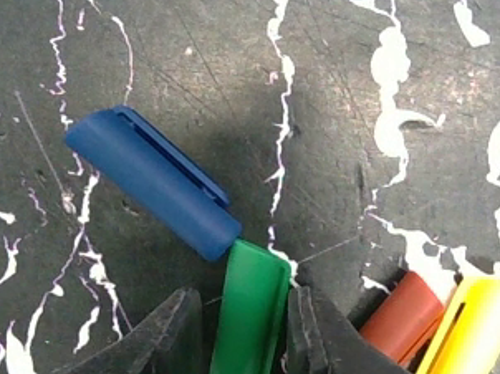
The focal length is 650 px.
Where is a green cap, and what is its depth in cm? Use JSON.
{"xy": [245, 328], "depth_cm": 14.5}
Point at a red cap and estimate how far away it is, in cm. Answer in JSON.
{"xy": [404, 315], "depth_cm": 14.4}
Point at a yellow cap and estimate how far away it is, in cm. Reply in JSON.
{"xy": [474, 331], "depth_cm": 14.5}
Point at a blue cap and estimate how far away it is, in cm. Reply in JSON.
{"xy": [151, 179], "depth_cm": 13.9}
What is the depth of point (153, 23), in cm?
14.3
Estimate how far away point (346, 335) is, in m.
0.109
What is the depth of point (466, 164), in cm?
14.9
